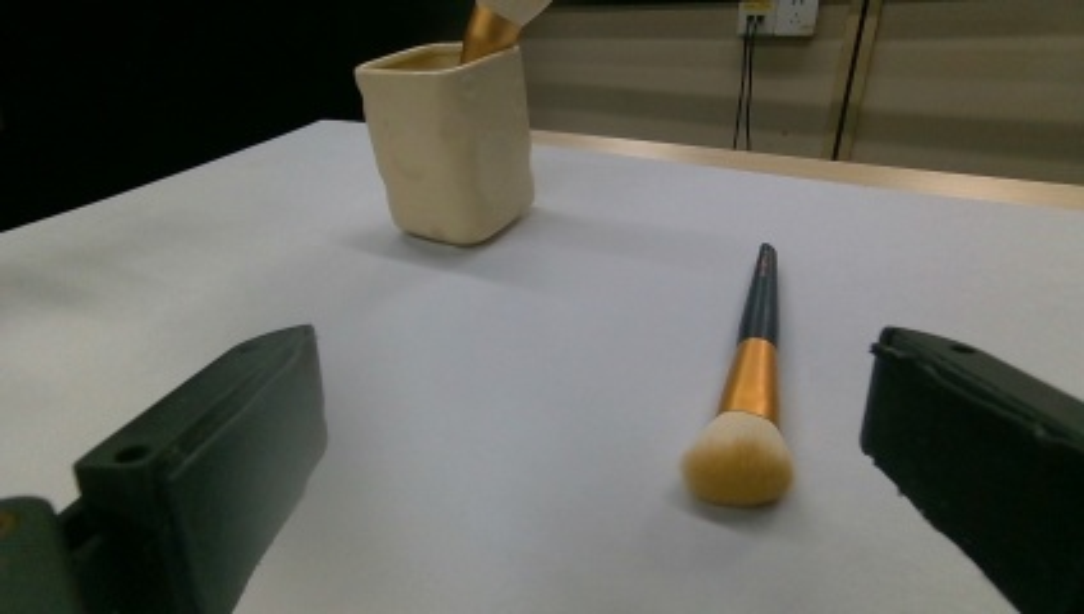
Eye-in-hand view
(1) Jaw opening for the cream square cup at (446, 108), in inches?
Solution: around 3.7 inches
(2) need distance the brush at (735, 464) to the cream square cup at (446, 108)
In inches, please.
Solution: around 9.1 inches
